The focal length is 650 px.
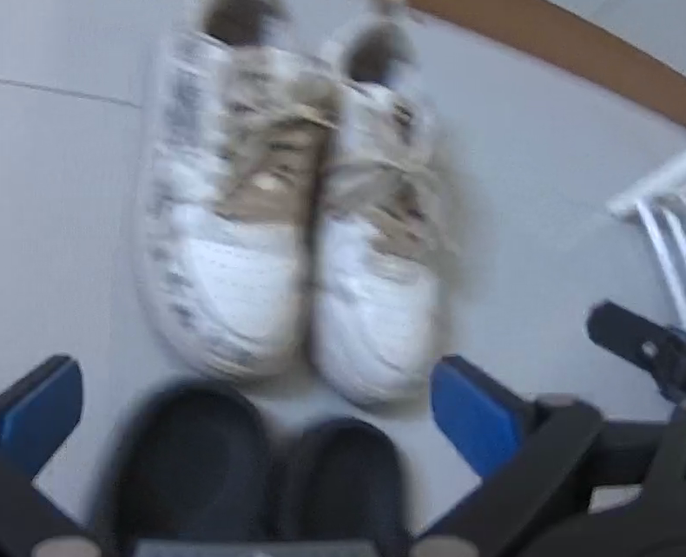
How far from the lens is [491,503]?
0.259 ft

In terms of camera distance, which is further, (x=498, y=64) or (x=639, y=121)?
(x=639, y=121)

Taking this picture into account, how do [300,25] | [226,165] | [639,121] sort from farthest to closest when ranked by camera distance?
[639,121]
[300,25]
[226,165]

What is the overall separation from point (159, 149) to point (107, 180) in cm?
4.6

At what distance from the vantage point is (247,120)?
37.7cm

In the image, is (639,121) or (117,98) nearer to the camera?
(117,98)

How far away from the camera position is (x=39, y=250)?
0.384 m

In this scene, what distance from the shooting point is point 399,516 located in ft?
1.320

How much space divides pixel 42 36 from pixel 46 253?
19.3 cm

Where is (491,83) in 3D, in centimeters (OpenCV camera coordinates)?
(17.7, -22.1, 70.7)

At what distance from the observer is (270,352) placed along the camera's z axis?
0.387 metres

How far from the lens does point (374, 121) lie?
1.415 feet

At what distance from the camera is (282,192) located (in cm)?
39.9

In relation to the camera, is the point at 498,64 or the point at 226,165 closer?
the point at 226,165

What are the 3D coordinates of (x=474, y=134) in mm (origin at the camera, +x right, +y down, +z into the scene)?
(139, -146, 647)

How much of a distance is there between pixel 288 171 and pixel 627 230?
502mm

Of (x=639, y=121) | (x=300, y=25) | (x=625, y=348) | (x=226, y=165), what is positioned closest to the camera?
(x=625, y=348)

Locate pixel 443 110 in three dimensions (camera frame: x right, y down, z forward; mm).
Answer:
(106, -170, 639)

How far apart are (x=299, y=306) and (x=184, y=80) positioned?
0.556 feet

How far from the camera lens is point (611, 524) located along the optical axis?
7.1 cm

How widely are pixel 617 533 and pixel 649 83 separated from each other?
0.929 metres

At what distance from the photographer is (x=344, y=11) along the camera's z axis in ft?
2.057

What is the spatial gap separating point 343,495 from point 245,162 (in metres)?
0.219
